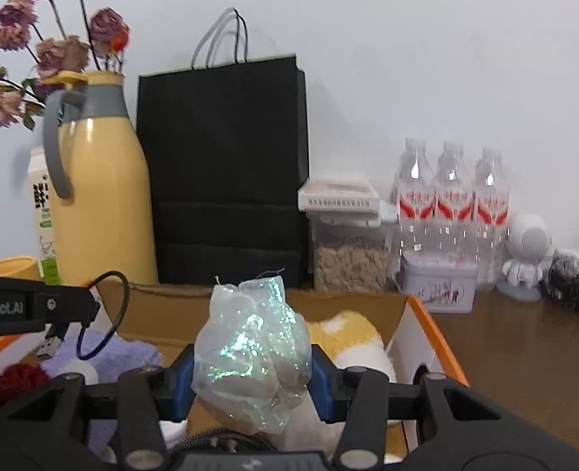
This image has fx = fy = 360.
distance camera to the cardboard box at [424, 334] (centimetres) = 26.3
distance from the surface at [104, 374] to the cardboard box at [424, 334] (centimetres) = 23.9
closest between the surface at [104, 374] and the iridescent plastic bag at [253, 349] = iridescent plastic bag at [253, 349]
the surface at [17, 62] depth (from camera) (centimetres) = 60.9
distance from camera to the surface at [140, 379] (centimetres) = 8.3
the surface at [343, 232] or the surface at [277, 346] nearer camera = surface at [277, 346]
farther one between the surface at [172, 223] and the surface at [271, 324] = surface at [172, 223]
